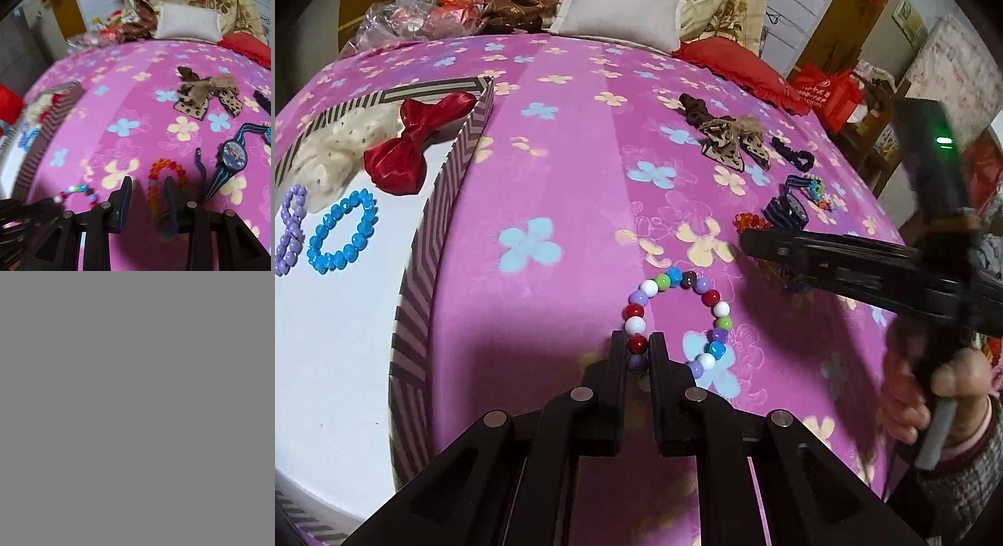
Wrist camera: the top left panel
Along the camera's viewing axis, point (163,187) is 4.9 inches out.
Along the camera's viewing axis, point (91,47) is 27.5 inches out.
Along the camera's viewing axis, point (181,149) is 5.7 inches out.
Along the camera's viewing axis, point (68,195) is 5.5 inches out.
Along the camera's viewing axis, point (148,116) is 7.3 inches out.
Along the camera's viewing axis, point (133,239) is 3.8 inches out.
